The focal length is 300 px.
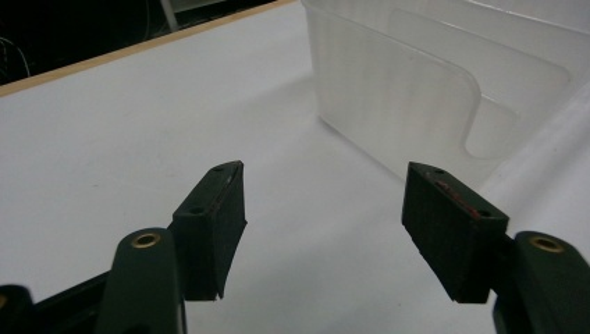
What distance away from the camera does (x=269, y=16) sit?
0.388 m

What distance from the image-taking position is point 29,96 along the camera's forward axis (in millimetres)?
295

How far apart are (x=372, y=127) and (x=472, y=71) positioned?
86 mm

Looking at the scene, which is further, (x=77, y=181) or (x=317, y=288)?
(x=77, y=181)

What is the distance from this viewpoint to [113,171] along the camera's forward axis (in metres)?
0.224

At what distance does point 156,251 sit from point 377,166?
0.174 metres

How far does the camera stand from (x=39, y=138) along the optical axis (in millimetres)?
253

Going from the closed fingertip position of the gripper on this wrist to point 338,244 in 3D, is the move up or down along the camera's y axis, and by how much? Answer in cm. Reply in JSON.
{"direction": "down", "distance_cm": 3.8}

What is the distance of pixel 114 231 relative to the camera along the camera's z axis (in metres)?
0.191

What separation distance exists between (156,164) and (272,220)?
0.339 feet

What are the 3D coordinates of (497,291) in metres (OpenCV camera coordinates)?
(0.046, 0.029, 0.069)

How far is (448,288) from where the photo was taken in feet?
0.259

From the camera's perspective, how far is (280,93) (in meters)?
0.276

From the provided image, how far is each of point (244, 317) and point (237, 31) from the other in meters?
0.322

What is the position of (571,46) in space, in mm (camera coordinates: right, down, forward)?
(180, -79, 196)

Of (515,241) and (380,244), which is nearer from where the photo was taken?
(515,241)

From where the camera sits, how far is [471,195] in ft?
0.259

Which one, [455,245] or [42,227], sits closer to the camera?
[455,245]

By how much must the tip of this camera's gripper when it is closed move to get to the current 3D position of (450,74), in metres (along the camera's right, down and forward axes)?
(0.056, -0.047, 0.014)

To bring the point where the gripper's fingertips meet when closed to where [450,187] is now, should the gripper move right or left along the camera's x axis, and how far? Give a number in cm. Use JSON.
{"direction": "right", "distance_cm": 3.3}

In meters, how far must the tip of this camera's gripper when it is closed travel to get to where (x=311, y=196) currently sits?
0.088

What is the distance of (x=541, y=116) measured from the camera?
18.6cm

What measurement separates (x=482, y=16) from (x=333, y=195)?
6.98 inches

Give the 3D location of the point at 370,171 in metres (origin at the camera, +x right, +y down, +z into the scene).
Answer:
(0.053, 0.003, 0.211)

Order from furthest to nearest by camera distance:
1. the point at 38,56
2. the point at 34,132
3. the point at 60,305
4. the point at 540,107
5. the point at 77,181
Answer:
1. the point at 38,56
2. the point at 34,132
3. the point at 77,181
4. the point at 540,107
5. the point at 60,305

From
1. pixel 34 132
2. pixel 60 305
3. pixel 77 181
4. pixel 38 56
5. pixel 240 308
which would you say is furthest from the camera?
pixel 38 56

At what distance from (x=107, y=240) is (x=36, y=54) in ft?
5.643
